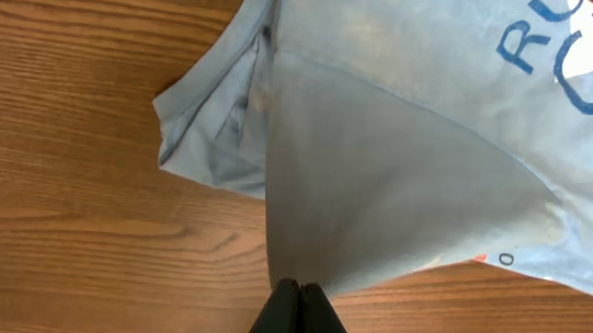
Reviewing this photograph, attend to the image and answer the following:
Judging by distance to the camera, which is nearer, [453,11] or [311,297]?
[311,297]

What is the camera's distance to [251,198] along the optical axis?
0.905ft

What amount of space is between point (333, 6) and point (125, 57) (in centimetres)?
14.1

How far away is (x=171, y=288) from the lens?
30.7 cm

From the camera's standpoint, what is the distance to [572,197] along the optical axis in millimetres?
271

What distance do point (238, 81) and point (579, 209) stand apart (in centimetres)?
27.9

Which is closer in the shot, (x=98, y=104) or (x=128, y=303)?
(x=98, y=104)

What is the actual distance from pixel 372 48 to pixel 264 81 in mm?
75

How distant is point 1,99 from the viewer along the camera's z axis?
248 millimetres

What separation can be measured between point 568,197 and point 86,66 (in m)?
0.36

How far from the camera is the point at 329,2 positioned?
224mm

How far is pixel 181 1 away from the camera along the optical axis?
0.23m

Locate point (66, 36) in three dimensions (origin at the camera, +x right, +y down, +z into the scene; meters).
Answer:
(-0.150, -0.085, 0.233)

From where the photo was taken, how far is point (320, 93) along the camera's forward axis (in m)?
0.24

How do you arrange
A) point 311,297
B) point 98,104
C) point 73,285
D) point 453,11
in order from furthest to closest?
1. point 73,285
2. point 98,104
3. point 453,11
4. point 311,297

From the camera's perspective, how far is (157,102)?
248 millimetres

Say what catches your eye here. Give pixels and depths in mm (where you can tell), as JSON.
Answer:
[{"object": "shirt", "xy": [410, 137]}, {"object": "sleeve", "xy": [213, 126], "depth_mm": 255}]

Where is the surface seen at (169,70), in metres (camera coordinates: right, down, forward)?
(-0.085, -0.064, 0.241)
